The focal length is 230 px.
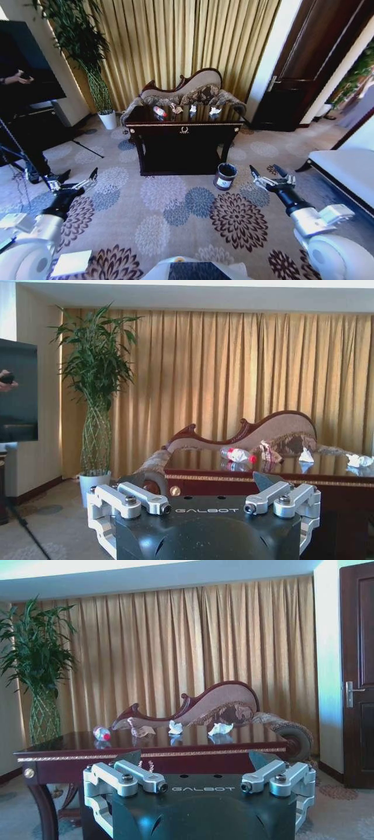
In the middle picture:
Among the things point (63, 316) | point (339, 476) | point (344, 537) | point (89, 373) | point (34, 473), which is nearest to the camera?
point (339, 476)

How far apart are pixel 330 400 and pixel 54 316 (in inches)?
148.66

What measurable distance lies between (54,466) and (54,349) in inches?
59.86

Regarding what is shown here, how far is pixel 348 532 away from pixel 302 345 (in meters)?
2.440

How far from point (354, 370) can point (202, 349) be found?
6.714ft

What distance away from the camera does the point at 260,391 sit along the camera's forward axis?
121.50 inches

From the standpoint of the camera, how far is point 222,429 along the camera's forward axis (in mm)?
3106

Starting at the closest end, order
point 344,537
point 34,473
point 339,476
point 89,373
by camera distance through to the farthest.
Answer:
point 339,476, point 344,537, point 89,373, point 34,473

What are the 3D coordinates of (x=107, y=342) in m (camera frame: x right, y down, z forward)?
(-0.873, -0.878, 2.495)

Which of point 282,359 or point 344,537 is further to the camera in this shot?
point 282,359

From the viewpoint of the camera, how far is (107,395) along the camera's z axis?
7.991 ft

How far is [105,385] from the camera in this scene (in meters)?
2.372

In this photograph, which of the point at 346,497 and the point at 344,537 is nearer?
the point at 346,497

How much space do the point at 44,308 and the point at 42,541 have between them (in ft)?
8.336

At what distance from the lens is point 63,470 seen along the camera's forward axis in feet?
10.392

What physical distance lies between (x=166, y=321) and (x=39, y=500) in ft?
8.662

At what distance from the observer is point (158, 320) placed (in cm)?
304.2

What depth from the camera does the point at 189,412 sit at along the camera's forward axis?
3113 mm

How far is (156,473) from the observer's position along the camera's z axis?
5.388 ft

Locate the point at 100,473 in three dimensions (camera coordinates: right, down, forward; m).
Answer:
(-0.941, 0.549, 2.477)

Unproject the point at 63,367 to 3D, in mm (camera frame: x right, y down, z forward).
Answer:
(-1629, -733, 2990)

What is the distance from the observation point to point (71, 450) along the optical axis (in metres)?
3.174

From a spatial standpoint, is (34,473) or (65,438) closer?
(34,473)
